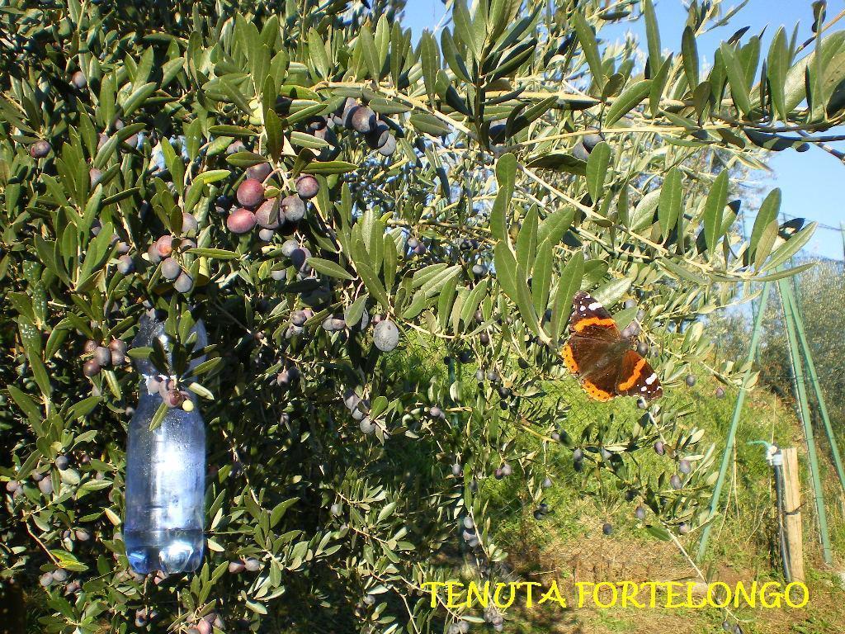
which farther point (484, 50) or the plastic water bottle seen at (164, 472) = plastic water bottle seen at (164, 472)
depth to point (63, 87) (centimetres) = 116.4
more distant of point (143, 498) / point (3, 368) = point (3, 368)
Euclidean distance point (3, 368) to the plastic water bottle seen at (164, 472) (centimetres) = 38.1
